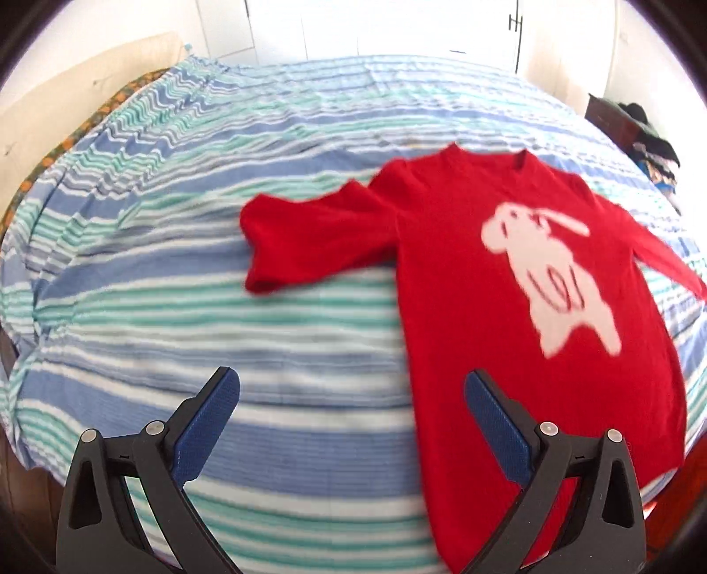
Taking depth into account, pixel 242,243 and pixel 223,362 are 141mm apart.
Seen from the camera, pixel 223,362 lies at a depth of 206mm.
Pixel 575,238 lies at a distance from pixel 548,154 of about 248mm.
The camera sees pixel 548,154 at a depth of 369mm.
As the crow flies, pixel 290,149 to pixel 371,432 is 432mm.
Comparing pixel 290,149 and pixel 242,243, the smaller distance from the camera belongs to pixel 242,243.
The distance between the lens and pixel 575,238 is 251mm.
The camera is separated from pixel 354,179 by 319mm.
